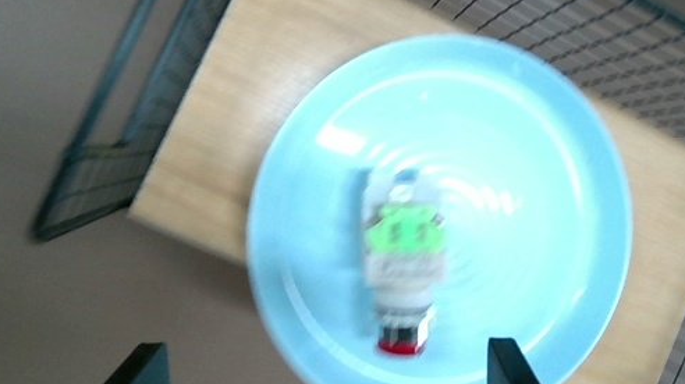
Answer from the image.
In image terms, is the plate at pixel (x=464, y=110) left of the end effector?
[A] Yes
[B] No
[B] No
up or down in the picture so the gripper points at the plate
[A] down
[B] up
[B] up
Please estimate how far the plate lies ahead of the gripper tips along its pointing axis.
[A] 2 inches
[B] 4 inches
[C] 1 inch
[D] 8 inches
[B] 4 inches
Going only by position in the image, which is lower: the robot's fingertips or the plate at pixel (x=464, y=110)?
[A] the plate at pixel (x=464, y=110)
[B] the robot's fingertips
[B] the robot's fingertips
